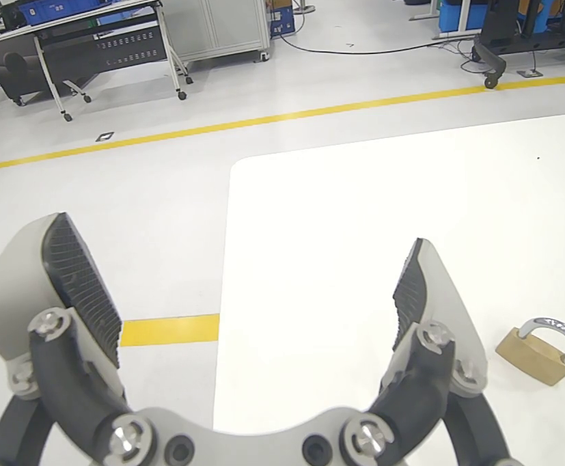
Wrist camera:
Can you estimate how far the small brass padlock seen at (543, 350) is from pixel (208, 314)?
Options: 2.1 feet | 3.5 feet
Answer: 3.5 feet
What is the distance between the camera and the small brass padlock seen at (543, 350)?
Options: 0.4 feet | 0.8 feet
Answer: 0.8 feet
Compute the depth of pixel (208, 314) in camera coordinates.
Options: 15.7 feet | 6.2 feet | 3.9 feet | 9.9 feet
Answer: 3.9 feet
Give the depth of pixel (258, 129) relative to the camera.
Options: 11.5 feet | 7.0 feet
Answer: 7.0 feet
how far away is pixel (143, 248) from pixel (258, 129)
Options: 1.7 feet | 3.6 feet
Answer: 3.6 feet
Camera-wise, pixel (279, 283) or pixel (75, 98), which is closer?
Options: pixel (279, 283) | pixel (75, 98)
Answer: pixel (279, 283)
